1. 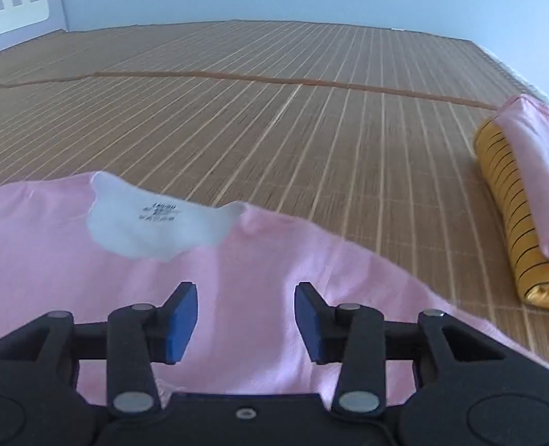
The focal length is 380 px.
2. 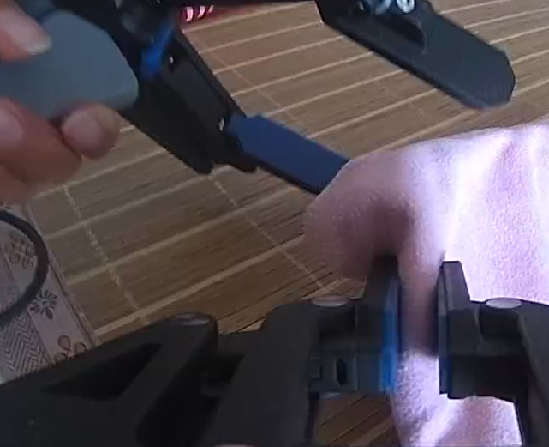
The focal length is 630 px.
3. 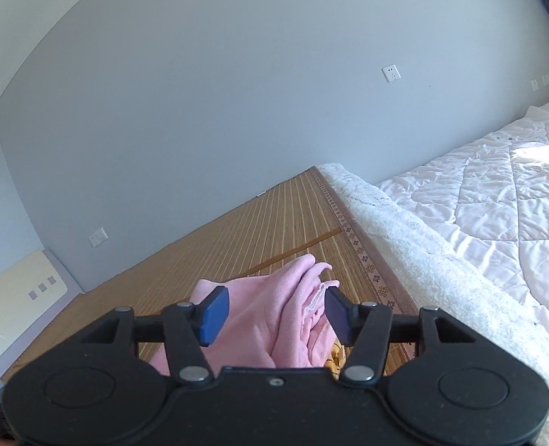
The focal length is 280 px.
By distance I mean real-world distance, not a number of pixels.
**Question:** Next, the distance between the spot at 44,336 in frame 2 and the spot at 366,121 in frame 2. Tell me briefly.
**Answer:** Roughly 20.2 centimeters in a straight line.

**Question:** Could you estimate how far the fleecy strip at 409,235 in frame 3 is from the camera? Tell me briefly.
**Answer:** Maybe 40.7 centimeters.

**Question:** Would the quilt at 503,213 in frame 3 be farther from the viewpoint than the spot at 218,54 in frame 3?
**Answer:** No.

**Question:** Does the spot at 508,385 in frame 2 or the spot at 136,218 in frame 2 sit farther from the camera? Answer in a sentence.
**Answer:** The spot at 136,218 in frame 2 is the more distant one.

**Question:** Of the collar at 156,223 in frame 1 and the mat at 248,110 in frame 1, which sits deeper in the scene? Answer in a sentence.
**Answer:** The mat is further.

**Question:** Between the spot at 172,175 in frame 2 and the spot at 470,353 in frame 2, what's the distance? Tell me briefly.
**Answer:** 21.5 centimeters or so.

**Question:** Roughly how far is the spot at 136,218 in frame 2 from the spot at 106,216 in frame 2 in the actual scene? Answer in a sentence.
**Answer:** The distance is about 1.4 centimeters.

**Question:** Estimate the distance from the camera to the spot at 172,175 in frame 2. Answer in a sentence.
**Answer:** It's 29.5 centimeters away.

